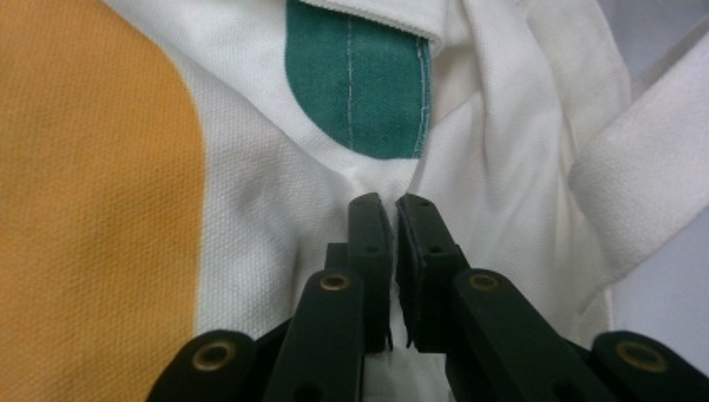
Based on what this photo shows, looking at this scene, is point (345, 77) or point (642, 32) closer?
point (345, 77)

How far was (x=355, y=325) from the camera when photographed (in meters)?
0.058

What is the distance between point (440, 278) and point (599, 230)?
4.2 centimetres

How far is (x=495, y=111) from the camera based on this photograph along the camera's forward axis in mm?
119

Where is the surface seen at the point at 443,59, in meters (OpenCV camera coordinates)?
(0.033, -0.053, 0.135)

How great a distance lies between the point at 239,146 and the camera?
3.22 inches

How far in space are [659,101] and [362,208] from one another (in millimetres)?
68

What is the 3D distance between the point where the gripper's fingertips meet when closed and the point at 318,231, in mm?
28

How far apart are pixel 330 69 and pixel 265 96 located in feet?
0.078

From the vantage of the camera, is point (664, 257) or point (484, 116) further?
point (664, 257)

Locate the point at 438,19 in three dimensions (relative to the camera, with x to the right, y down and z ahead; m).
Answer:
(0.027, -0.057, 0.114)

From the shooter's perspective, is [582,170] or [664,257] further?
[664,257]

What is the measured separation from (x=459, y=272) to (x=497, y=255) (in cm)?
3.5

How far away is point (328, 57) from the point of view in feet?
0.407

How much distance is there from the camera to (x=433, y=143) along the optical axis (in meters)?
0.111

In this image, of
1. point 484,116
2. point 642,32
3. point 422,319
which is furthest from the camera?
point 642,32

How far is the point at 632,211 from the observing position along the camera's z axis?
0.253ft

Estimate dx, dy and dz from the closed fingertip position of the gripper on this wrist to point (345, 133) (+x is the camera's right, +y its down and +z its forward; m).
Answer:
(-0.013, -0.029, 0.000)

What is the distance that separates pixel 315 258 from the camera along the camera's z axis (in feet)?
0.298

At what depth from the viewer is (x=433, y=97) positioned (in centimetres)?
13.3

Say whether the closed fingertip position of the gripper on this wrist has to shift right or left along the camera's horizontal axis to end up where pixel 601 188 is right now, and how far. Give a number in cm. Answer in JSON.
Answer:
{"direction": "right", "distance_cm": 4.6}

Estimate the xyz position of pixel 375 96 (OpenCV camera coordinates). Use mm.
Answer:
(7, -37, 127)

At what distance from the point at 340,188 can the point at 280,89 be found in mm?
41

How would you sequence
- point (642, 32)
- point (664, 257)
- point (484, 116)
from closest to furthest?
1. point (484, 116)
2. point (664, 257)
3. point (642, 32)

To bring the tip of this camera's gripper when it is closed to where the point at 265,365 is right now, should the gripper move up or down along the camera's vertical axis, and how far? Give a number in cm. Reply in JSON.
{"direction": "down", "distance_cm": 1.9}

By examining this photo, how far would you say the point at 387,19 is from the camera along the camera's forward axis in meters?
0.113
